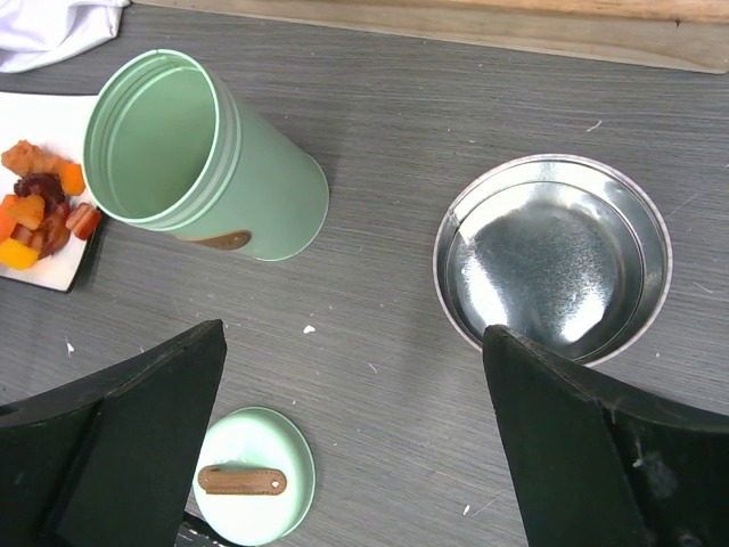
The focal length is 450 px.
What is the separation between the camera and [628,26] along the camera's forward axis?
28.8 centimetres

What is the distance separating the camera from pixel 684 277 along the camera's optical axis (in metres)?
0.299

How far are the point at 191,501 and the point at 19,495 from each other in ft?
1.311

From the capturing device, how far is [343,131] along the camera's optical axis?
393mm

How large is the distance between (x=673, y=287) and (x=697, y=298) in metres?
0.015

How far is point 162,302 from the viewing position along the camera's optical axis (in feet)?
1.436

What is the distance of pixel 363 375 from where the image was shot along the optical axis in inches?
14.31

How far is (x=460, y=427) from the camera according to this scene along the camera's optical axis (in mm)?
335

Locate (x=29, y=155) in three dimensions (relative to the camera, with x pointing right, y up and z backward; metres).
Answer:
(-0.354, 0.132, -0.475)

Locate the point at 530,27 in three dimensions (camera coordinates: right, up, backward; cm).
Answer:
(12.4, 18.1, -32.1)

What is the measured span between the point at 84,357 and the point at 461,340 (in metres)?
0.386

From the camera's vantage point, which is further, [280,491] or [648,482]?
[280,491]

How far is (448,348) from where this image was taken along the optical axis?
0.344 m

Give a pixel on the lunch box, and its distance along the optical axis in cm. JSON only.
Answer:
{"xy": [195, 160], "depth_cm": 35.1}

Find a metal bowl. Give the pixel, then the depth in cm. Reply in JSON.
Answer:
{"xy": [553, 256], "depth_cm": 32.1}

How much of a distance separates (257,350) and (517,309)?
0.222 metres

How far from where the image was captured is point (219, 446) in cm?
37.2

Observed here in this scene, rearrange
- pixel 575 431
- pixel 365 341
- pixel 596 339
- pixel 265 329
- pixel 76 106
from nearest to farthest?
pixel 575 431
pixel 596 339
pixel 365 341
pixel 265 329
pixel 76 106

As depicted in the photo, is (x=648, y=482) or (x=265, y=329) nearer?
(x=648, y=482)
